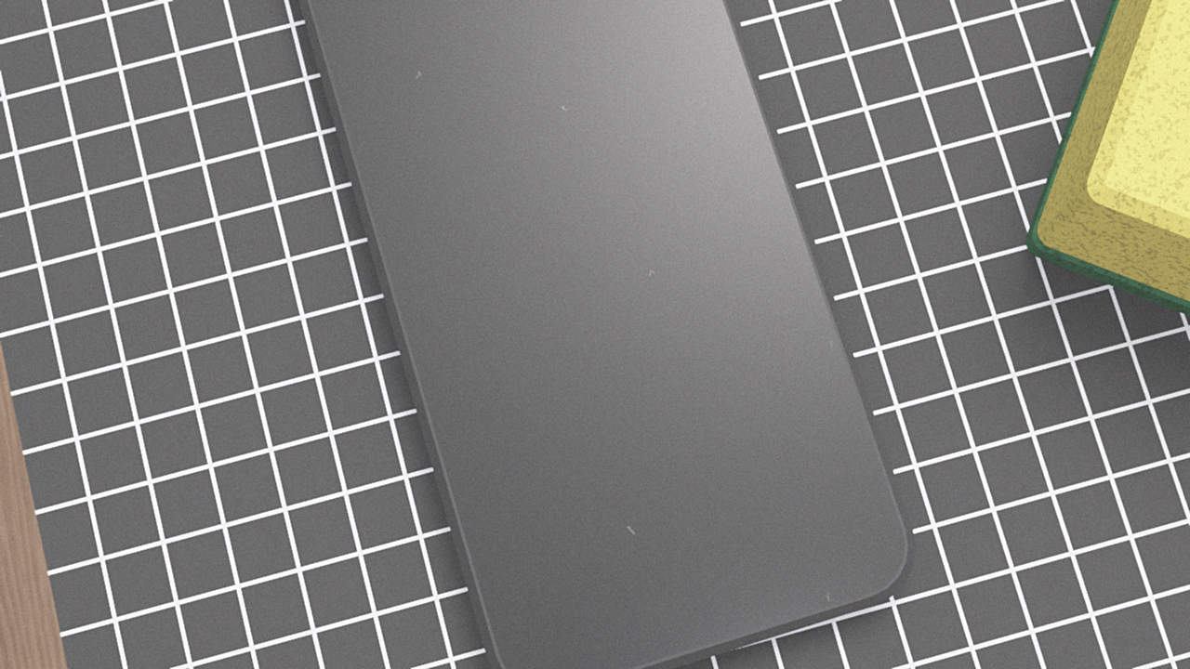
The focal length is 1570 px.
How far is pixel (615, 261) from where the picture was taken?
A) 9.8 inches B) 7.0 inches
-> A
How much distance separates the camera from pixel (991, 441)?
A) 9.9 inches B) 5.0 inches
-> A
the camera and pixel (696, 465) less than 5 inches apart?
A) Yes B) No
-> B
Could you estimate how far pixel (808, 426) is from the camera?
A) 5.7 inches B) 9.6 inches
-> B
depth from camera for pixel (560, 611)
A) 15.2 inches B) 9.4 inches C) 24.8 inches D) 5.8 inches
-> B
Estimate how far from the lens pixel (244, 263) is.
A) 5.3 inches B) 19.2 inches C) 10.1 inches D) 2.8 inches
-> C
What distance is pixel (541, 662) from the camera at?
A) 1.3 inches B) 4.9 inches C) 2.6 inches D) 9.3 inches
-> D
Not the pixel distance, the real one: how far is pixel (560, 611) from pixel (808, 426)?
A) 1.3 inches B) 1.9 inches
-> B
